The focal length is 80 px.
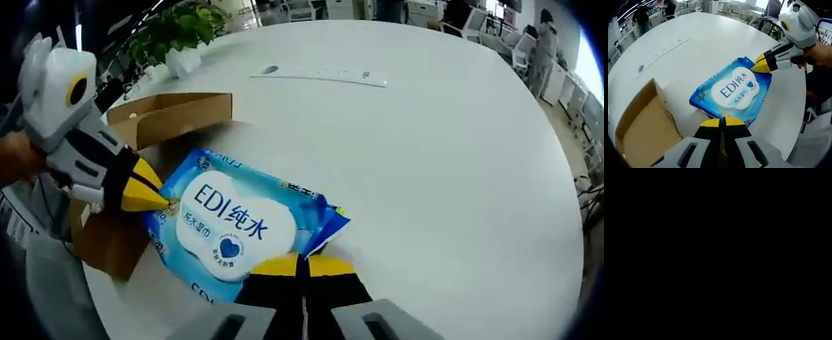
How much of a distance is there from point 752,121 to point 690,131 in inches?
4.98

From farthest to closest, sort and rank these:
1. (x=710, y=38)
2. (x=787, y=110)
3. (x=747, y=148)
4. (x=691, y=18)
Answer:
1. (x=691, y=18)
2. (x=710, y=38)
3. (x=787, y=110)
4. (x=747, y=148)

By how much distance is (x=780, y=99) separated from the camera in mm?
195

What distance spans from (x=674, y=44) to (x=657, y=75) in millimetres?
160

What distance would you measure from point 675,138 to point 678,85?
13.3cm

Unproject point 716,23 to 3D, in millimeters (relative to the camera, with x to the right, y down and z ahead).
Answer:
(-24, -388, 417)

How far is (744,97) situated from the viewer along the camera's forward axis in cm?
14.8

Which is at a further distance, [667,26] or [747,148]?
[667,26]

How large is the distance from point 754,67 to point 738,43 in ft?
0.627

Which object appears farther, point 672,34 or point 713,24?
point 713,24

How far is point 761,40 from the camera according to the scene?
0.359 m

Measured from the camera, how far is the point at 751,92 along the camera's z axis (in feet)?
0.511

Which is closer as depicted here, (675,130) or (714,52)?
(675,130)

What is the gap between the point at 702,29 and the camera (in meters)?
0.354

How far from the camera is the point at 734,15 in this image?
9.904 ft

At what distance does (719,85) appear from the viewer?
0.499 feet

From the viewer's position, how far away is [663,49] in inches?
10.33

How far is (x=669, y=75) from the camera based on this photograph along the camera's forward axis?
0.207 metres

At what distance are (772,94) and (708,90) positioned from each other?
7.22 inches

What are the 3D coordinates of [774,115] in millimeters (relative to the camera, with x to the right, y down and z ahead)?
(143, 86, 171)

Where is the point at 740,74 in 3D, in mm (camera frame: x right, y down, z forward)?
(45, -21, 174)

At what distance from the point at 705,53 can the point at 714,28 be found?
229mm

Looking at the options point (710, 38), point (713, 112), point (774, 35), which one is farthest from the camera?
point (774, 35)
